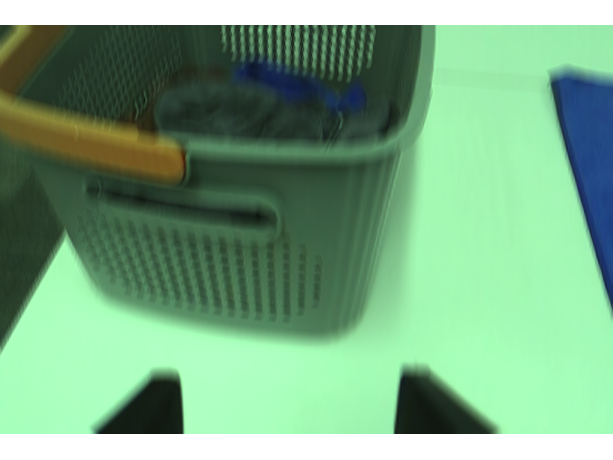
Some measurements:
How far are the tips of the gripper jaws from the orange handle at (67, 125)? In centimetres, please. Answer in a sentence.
From the fingertips, the distance to the orange handle at (67, 125) comes to 22.7 cm.
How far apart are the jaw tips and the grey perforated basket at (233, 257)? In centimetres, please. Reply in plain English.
Distance from the fingertips to the grey perforated basket at (233, 257): 23.6 cm.
